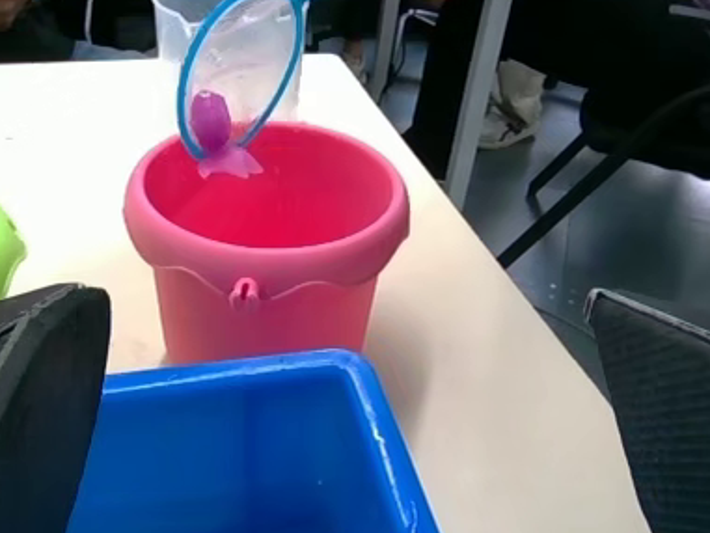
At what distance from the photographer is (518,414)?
1.085 ft

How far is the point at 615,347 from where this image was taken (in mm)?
96

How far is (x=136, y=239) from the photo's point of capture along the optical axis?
0.254m

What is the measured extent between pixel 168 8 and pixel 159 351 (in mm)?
186

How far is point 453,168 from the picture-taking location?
1437 mm

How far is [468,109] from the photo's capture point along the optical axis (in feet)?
4.429

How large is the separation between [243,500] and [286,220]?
14.1cm

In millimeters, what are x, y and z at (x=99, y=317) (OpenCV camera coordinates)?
(-34, 7, 97)

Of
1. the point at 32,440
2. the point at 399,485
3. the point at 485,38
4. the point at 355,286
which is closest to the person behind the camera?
the point at 32,440

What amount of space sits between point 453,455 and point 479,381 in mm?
49

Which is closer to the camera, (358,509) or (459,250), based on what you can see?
(358,509)

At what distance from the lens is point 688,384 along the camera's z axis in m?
0.078

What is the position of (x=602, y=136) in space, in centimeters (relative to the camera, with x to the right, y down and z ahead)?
(44.1, -23.1, 131.6)

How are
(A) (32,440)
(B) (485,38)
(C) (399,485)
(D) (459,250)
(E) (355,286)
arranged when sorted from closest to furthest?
1. (A) (32,440)
2. (C) (399,485)
3. (E) (355,286)
4. (D) (459,250)
5. (B) (485,38)

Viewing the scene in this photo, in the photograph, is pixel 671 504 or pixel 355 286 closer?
pixel 671 504

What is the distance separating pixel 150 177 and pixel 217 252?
6.1 centimetres

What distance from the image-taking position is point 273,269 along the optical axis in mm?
236

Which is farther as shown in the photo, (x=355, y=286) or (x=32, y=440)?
(x=355, y=286)

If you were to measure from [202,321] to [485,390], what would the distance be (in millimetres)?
146

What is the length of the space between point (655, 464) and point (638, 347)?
0.014 meters

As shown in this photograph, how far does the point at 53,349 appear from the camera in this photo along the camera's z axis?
77 mm

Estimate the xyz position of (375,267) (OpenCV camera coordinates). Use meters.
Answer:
(0.007, 0.000, 0.264)

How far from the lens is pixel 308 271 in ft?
0.788
